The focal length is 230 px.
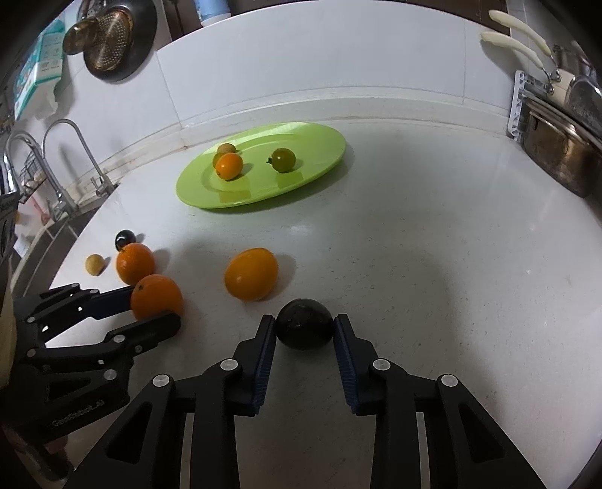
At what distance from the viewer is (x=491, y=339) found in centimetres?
10.5

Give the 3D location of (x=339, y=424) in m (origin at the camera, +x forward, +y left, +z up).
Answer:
(0.096, -0.018, -0.085)

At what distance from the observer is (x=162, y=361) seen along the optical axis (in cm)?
12.9

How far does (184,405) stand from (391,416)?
68 millimetres

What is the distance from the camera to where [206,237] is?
0.665 ft

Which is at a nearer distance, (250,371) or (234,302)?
(250,371)

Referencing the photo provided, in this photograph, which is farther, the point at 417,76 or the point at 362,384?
the point at 417,76

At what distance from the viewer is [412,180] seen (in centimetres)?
21.5

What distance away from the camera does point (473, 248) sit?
0.150 metres

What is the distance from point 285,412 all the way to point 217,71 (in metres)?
0.492

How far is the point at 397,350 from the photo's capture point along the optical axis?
0.117 metres

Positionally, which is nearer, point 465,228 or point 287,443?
point 287,443

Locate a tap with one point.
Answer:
(91, 154)

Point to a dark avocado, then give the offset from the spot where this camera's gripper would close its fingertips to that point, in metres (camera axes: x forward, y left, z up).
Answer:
(304, 328), offset (-0.022, 0.001, 0.003)

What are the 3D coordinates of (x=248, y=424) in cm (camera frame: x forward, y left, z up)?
(10.0, 3.0, -9.0)

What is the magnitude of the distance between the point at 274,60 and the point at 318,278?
38.7 cm

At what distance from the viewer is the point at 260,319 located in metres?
0.143

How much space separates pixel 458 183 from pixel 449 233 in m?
0.091

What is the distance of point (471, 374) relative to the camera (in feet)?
0.315
